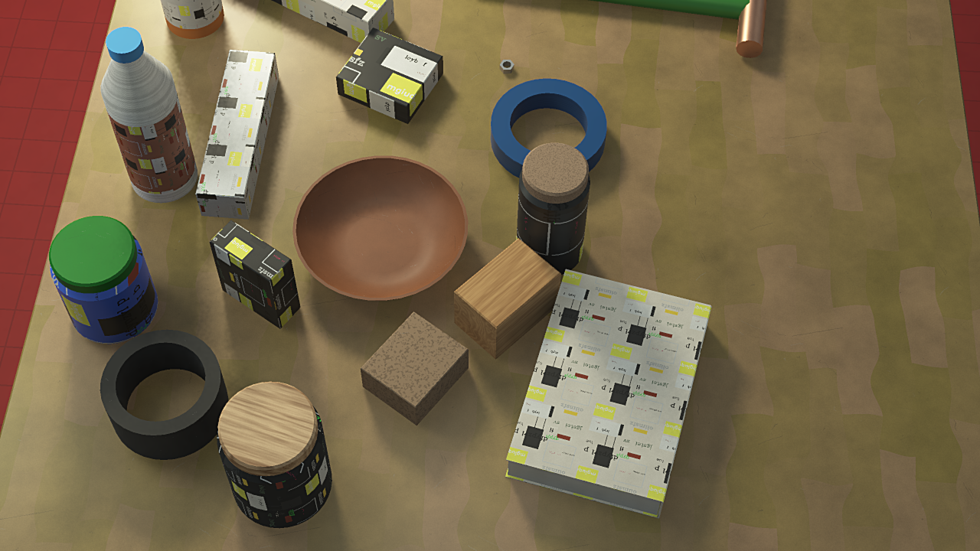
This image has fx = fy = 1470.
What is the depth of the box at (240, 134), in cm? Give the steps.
Real span ≈ 5.2 cm
Edges: (211, 128), (265, 140)
Span in the image = √((265 - 211)² + (140 - 128)²) = 55 px
Distance from the camera = focal length × real span / span in the image = 1470 × 5.2 / 55 = 139.0 cm
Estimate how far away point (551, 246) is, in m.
1.32
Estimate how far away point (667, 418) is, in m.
1.25
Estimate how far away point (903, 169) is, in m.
1.44
